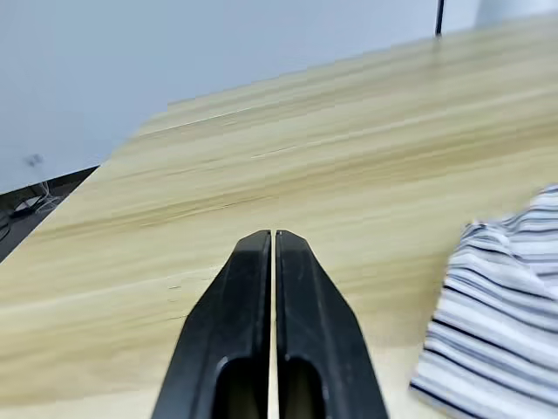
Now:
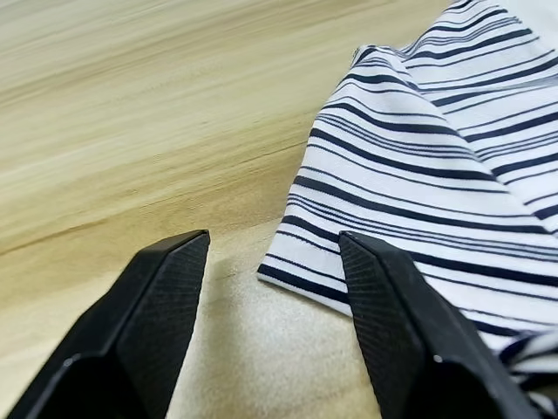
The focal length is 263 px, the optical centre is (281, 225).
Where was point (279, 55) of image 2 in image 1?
[389, 199]
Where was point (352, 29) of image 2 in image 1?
[449, 182]
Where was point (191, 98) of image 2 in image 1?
[323, 226]
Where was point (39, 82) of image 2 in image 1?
[210, 197]
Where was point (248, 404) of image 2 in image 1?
out of view
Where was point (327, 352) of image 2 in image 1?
out of view
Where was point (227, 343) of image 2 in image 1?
out of view
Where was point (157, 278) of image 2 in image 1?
on the gripper
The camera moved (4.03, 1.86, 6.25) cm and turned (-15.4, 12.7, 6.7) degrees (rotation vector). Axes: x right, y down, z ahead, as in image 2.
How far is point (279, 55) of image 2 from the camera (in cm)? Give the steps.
In image 1: (389, 199)
Lens distortion: small
With the camera's turn undone = (389, 199) rotated by (15.4, -12.7, -6.7) degrees = (323, 118)
Shift in y = 118 - 55 = 63 px
Pixels from centre = 118 - 225 = -107 px
Depth = (focal length * move down - pixels from centre * move ahead) / shift = (263 * 1.86 - (-107) * 6.25) / 63 = (489.18 - (-668.75)) / 63 = 1157.93 / 63 = 18.4 cm
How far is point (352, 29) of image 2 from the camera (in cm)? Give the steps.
In image 1: (449, 182)
Lens distortion: small
With the camera's turn undone = (449, 182) rotated by (15.4, -12.7, -6.7) degrees = (377, 97)
Shift in y = 97 - 29 = 68 px
Pixels from centre = 97 - 225 = -128 px
Depth = (focal length * move down - pixels from centre * move ahead) / shift = (263 * 1.86 - (-128) * 6.25) / 68 = (489.18 - (-800)) / 68 = 1289.18 / 68 = 19.0 cm
